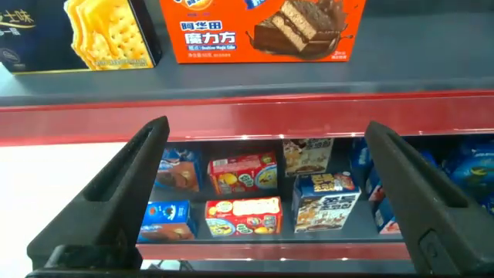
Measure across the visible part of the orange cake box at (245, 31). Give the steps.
Physical size ≈ 16.5 cm
Edges: (168, 31), (356, 31)
Size in the image = 356 - 168 = 188 px
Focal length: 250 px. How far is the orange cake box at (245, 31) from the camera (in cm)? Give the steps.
Depth = focal length * physical size / size in the image = 250 * 16.5 / 188 = 21.9 cm
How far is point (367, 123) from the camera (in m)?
0.219
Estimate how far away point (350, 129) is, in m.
0.222
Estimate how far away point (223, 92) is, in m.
0.219
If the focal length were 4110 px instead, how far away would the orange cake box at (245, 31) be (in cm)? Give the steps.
Depth = focal length * physical size / size in the image = 4110 * 16.5 / 188 = 360.7 cm
